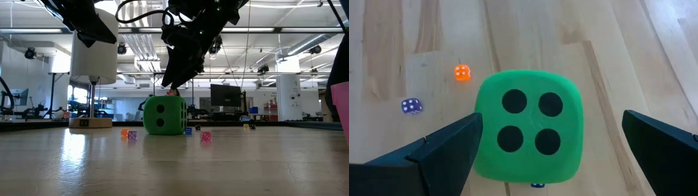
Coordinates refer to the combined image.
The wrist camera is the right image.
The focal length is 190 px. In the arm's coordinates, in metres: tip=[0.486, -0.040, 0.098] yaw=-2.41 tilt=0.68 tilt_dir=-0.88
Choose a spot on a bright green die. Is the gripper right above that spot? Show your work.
Bright green die: at (527, 132)
Where the gripper would land: (553, 127)
Error right in the picture ≈ -0.018 m
Error up in the picture ≈ -0.003 m
Picture right, in the arm's axes = (cos(yaw), sin(yaw)) = (cos(-2.41), sin(-2.41)) = (-0.744, -0.668)
Picture up, in the arm's axes = (-sin(yaw), cos(yaw)) = (0.668, -0.744)
Move = error right × picture right + error up × picture up = -0.018 × (-0.744, -0.668) + (-0.003) × (0.668, -0.744) = (0.011, 0.014) m
New position = tip + move = (0.486, -0.040) + (0.011, 0.014) = (0.497, -0.026) m
Length of the move = √(0.011² + 0.014²) = 0.018 m
Lined up (within 0.02 m)? 0.018 < 0.02, so yes
